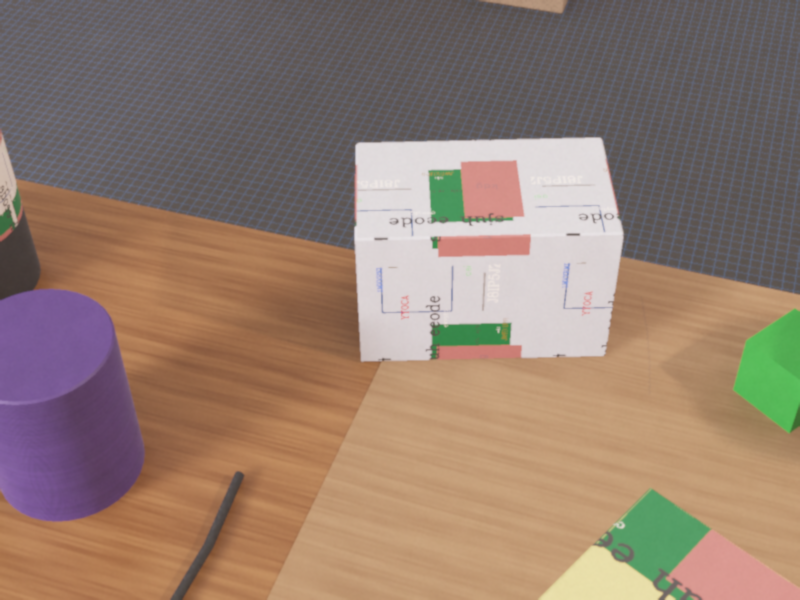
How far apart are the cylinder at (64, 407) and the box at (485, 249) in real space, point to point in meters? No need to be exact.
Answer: 0.18 meters
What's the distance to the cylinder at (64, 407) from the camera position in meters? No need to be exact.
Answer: 0.46 meters
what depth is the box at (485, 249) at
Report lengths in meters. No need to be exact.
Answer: 0.51 meters
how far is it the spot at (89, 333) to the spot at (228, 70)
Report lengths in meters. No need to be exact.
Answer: 1.78 meters
